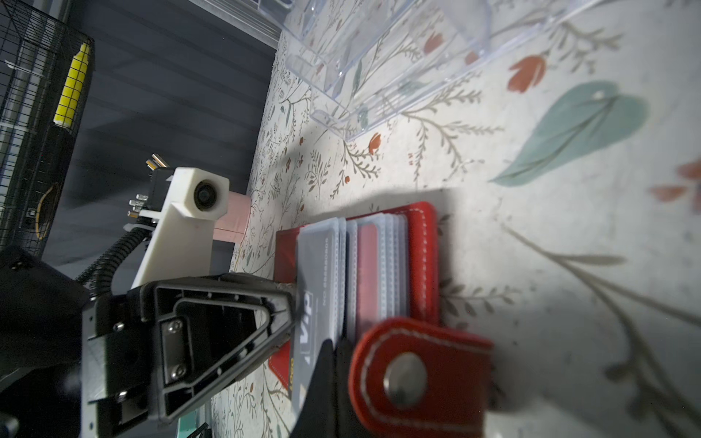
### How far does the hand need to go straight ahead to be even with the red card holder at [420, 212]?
Roughly 1.2 centimetres.

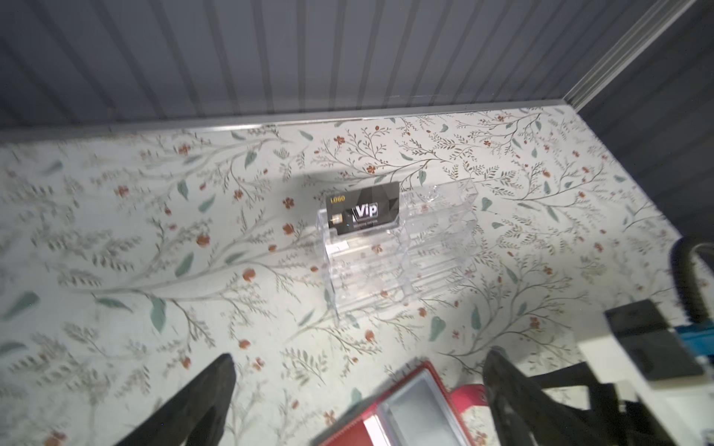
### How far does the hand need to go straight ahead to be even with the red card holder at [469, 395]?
Roughly 11.2 centimetres.

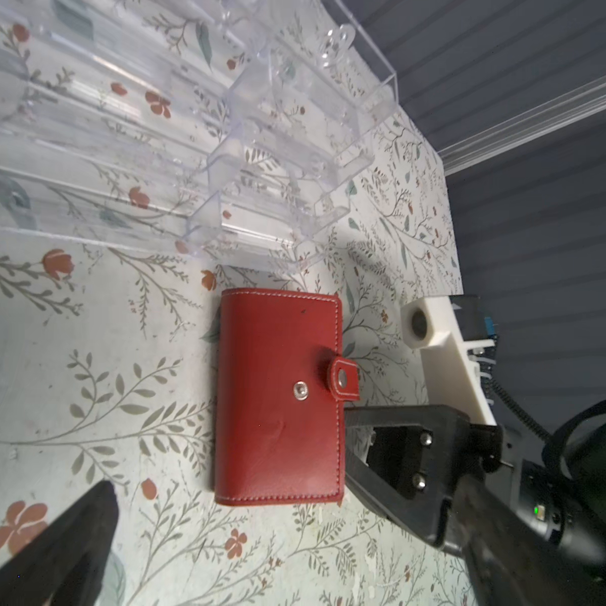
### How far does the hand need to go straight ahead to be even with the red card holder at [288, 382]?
Roughly 8.1 centimetres.

